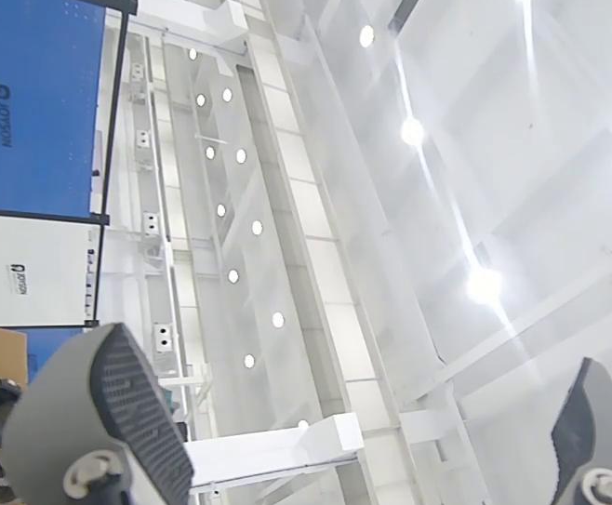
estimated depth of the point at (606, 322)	139.9 inches
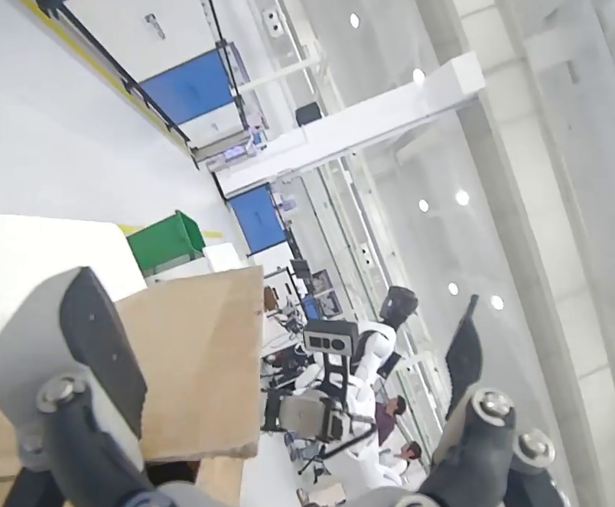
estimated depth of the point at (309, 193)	274.6 inches
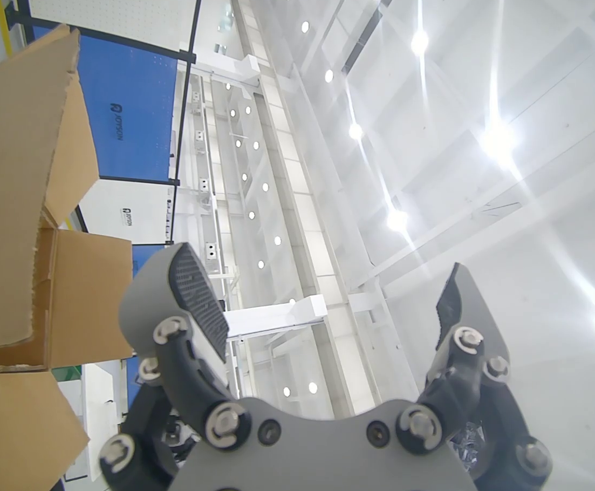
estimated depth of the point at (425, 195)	163.5 inches
